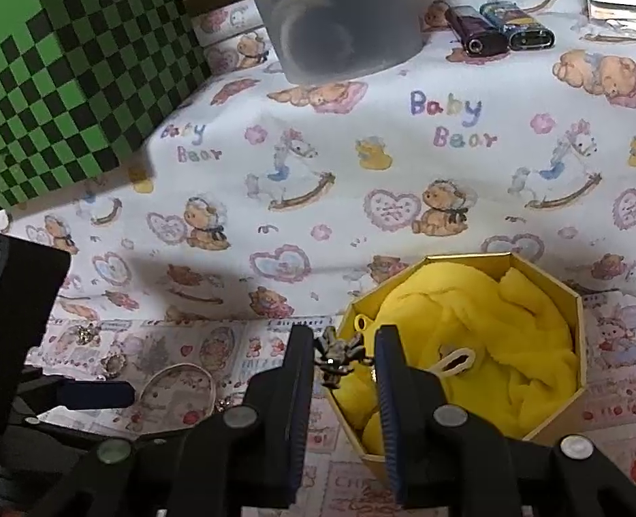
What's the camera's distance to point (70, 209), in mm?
246 mm.
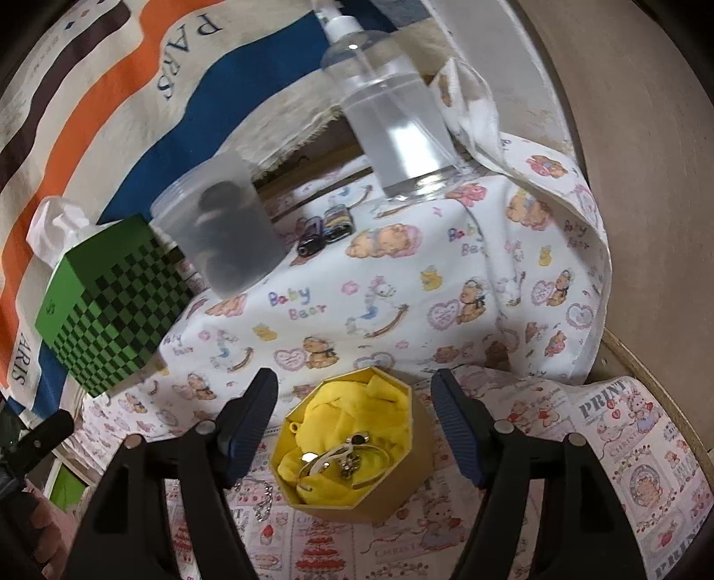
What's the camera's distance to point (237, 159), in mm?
181 mm.
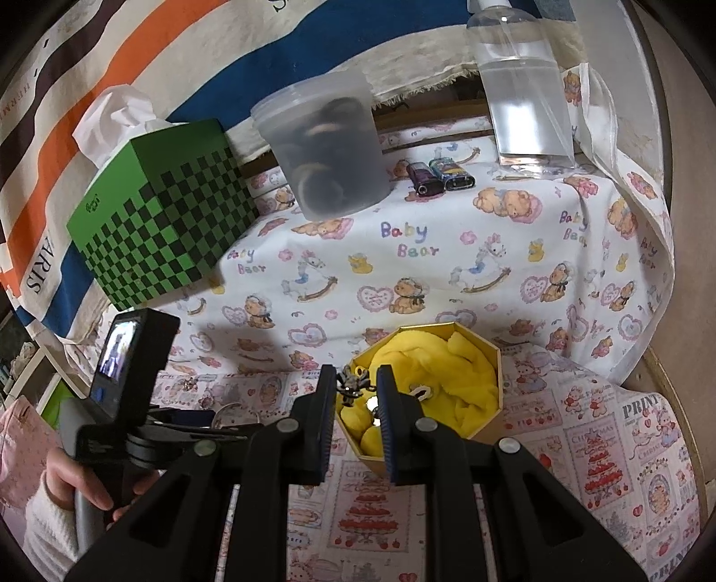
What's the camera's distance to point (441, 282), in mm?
189 mm.
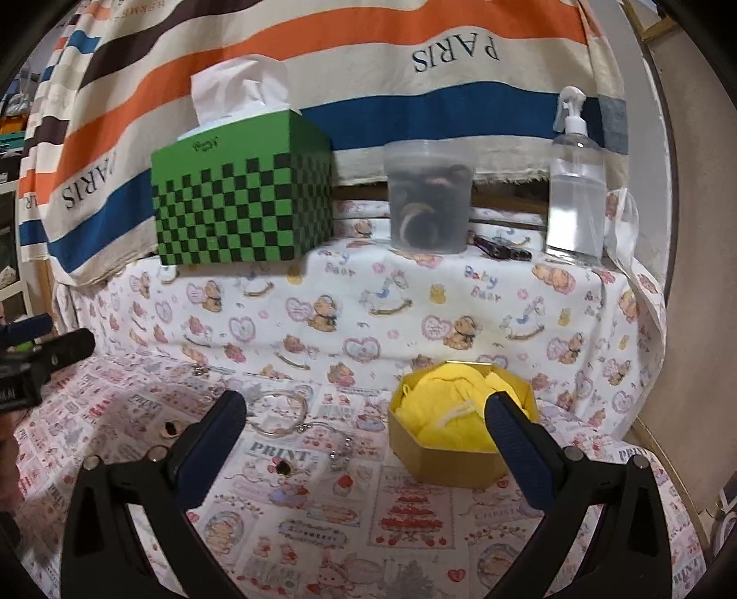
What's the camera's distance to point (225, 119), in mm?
220 mm.
